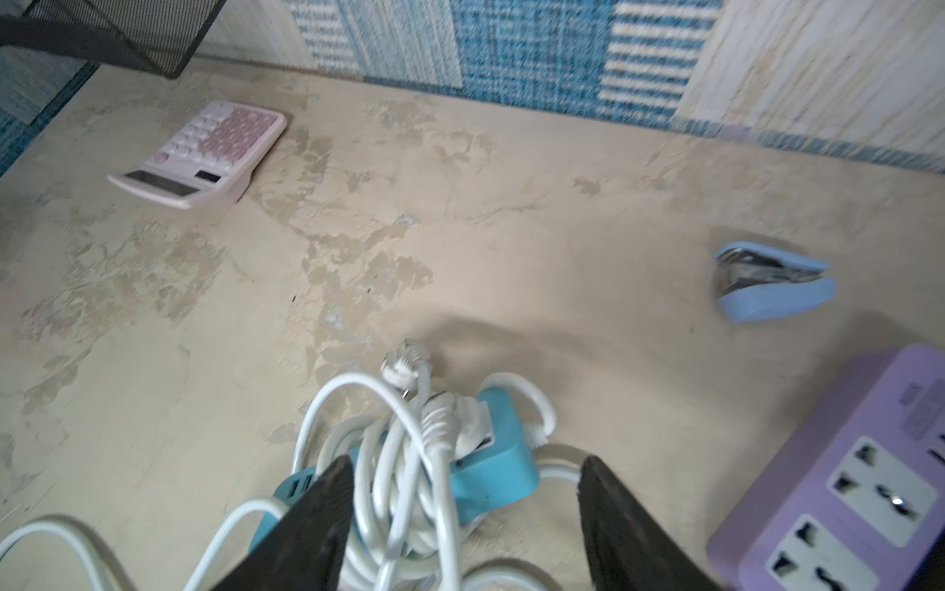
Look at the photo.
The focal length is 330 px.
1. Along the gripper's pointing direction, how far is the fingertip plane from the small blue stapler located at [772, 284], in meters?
To be level with the small blue stapler located at [772, 284], the gripper must still advance 0.128 meters.
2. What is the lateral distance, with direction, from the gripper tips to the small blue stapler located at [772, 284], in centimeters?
The left-right offset of the small blue stapler located at [772, 284] with respect to the end effector is 19.0 centimeters to the right.
